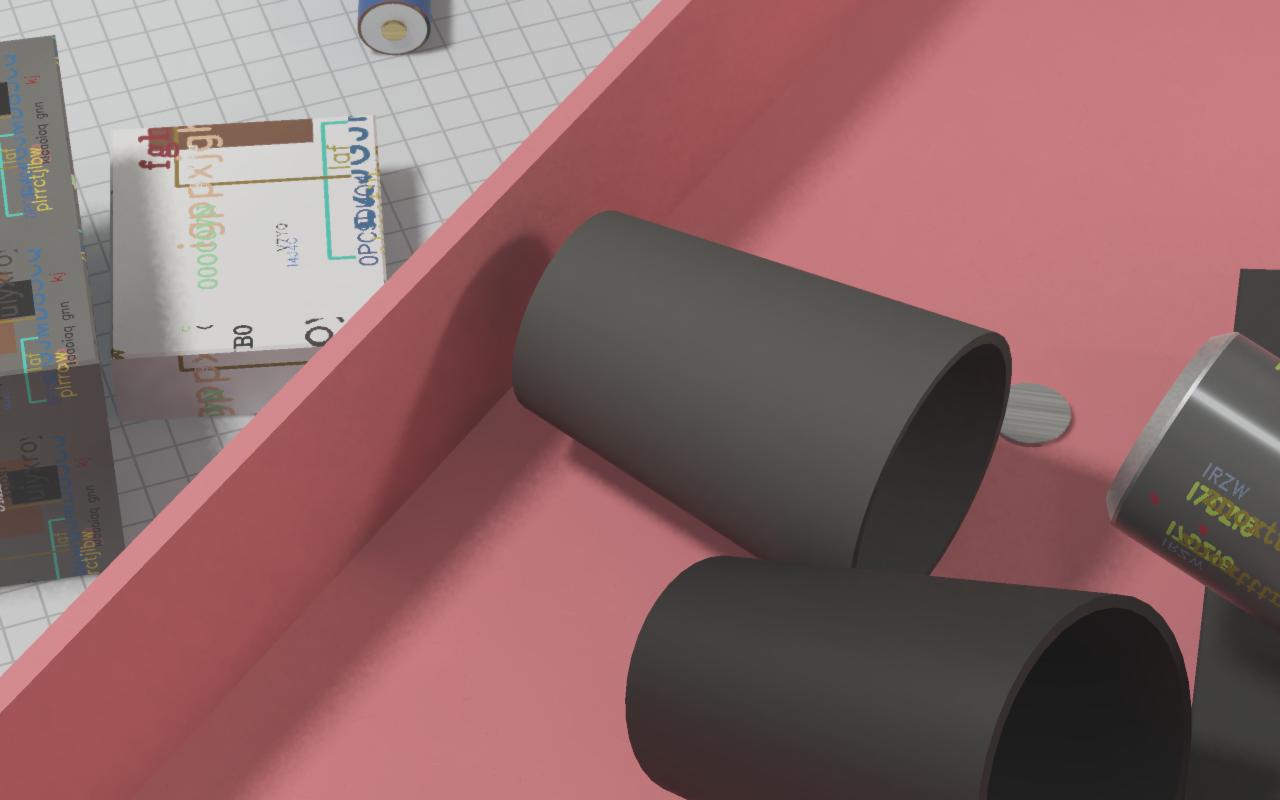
- viewer distance to the spot at (721,73): 1.08 m
- the cup located at (765,394) distance from the box located at (236,257): 0.17 m
- the coin located at (1035,415) depth from viewpoint: 1.04 m
- the coin located at (1035,415) / the spot at (721,73) distance: 0.13 m
- point-to-point distance the spot at (794,261)–the spot at (660,569): 0.12 m
